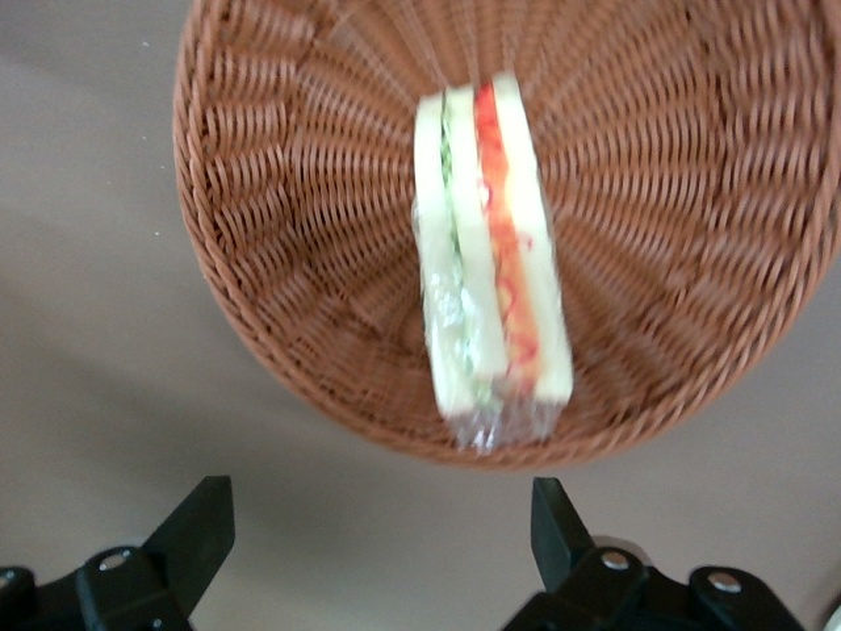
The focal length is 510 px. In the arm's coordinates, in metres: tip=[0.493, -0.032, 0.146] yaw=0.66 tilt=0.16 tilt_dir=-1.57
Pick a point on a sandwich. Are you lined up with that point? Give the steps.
Sandwich: at (489, 263)
Where the gripper would land: (424, 345)
Gap right in the picture ≈ 0.032 m
Gap up in the picture ≈ 0.062 m
Picture right, in the arm's axes = (cos(yaw), sin(yaw)) = (cos(0.66), sin(0.66)) = (0.790, 0.613)
Picture up, in the arm's axes = (-sin(yaw), cos(yaw)) = (-0.613, 0.790)
Move = gap right × picture right + gap up × picture up = 0.032 × (0.790, 0.613) + 0.062 × (-0.613, 0.790) = (-0.013, 0.069) m
New position = tip + move = (0.493, -0.032) + (-0.013, 0.069) = (0.480, 0.037) m
Distance to move = √((-0.013)² + 0.069²) = 0.070 m
Lined up (within 0.02 m)? 0.070 ≥ 0.02, so no
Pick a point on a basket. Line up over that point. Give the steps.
Basket: at (291, 237)
Where the gripper would land: (424, 345)
Gap right in the picture ≈ -0.073 m
Gap up in the picture ≈ 0.063 m
Picture right, in the arm's axes = (cos(yaw), sin(yaw)) = (cos(0.66), sin(0.66)) = (0.790, 0.613)
Picture up, in the arm's axes = (-sin(yaw), cos(yaw)) = (-0.613, 0.790)
Move = gap right × picture right + gap up × picture up = -0.073 × (0.790, 0.613) + 0.063 × (-0.613, 0.790) = (-0.096, 0.005) m
New position = tip + move = (0.493, -0.032) + (-0.096, 0.005) = (0.397, -0.027) m
Distance to move = √((-0.096)² + 0.005²) = 0.096 m
Already lined up (within 0.02 m)? 0.096 ≥ 0.02, so no
